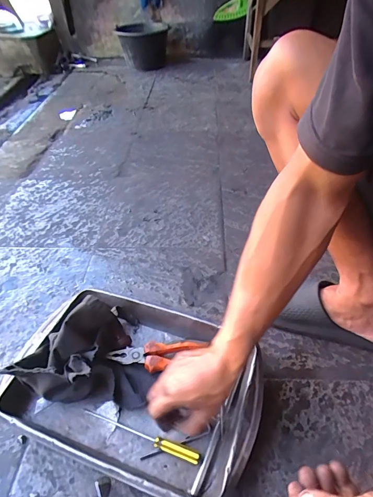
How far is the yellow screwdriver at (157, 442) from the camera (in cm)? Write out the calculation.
Edge pixels: (84, 410), (201, 459)
True span across the view ~ 17.8 cm
Apparent span = sqrt((201 - 84)**2 + (459 - 410)**2) = 127 px
Focal length ~ 330 px
Distance = focal length * true span / apparent span = 330 * 17.8 / 127 = 46.3 cm
